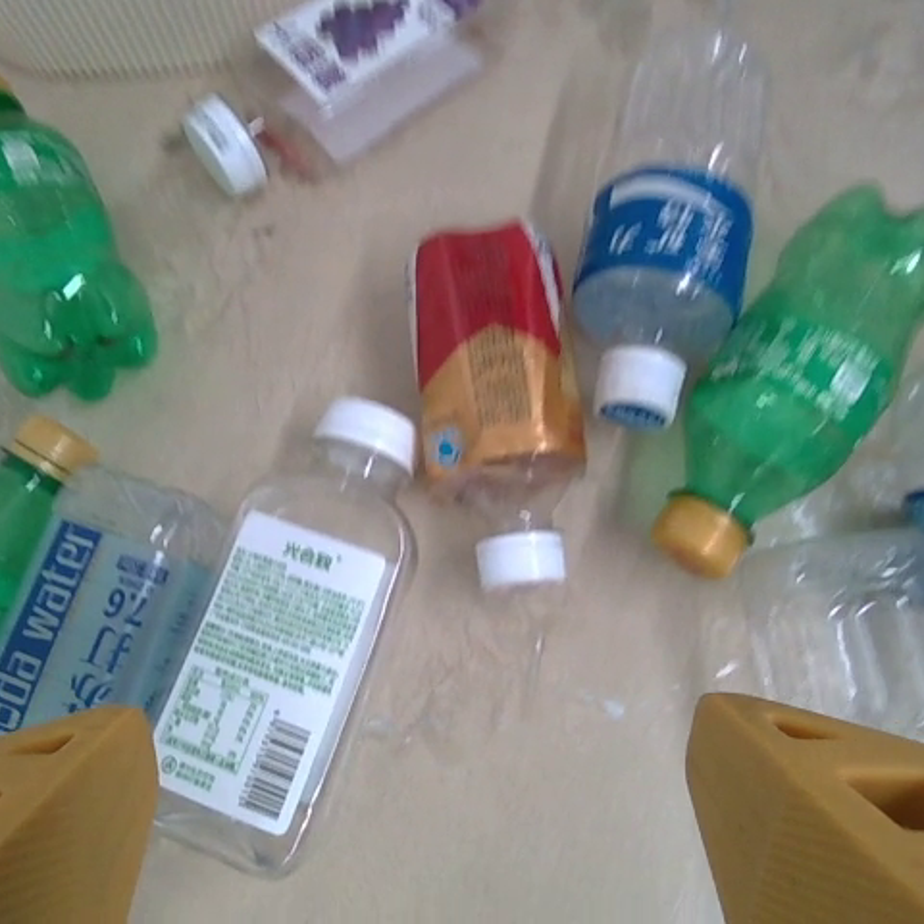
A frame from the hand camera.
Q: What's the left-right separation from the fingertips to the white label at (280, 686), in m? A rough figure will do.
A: left by 0.04 m
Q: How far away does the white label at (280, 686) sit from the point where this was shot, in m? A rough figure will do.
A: 0.24 m
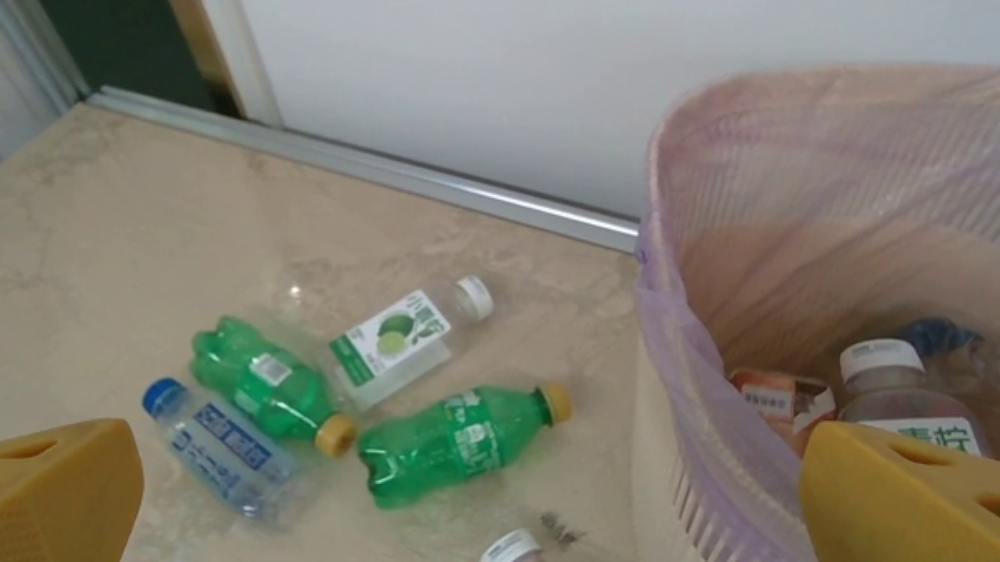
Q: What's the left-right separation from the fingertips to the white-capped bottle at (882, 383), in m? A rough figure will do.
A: right by 0.23 m
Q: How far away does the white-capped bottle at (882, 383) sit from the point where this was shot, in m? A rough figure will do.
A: 0.36 m
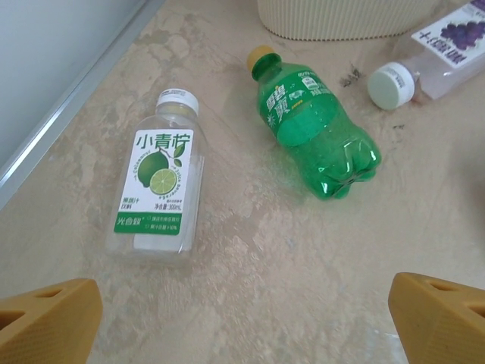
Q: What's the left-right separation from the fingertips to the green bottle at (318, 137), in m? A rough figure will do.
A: right by 0.06 m
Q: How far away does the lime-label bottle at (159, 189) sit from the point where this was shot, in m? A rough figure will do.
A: 0.23 m
